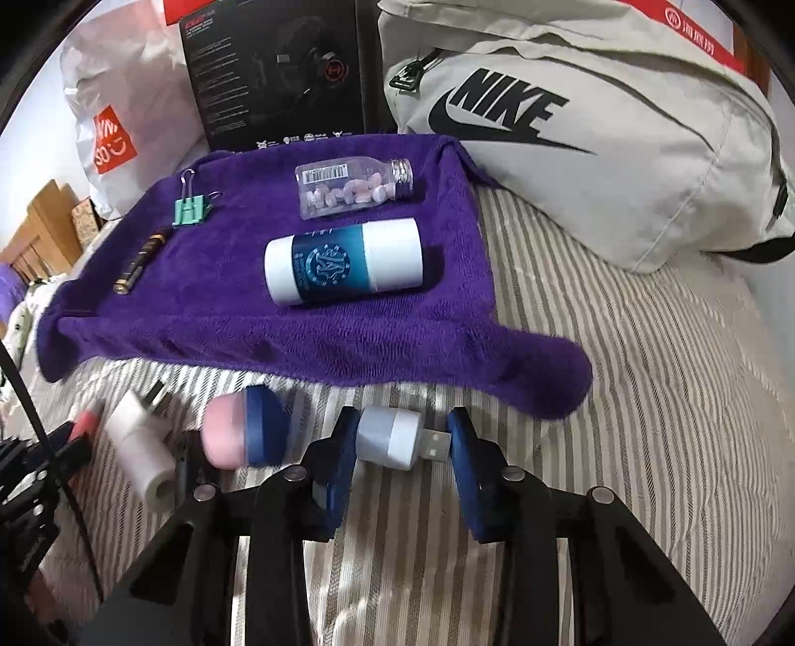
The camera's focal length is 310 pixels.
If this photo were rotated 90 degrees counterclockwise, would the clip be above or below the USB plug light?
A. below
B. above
A.
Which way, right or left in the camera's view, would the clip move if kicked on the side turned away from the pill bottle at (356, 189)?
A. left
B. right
B.
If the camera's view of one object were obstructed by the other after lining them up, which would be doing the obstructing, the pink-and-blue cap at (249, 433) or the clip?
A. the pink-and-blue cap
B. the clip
A.
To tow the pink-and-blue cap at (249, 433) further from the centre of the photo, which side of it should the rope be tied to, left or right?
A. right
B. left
B.
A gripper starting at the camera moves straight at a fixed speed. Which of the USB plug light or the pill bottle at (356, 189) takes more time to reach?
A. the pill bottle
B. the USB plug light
A.
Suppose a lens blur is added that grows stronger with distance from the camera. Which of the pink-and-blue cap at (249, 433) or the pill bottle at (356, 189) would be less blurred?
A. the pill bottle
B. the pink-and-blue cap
B.
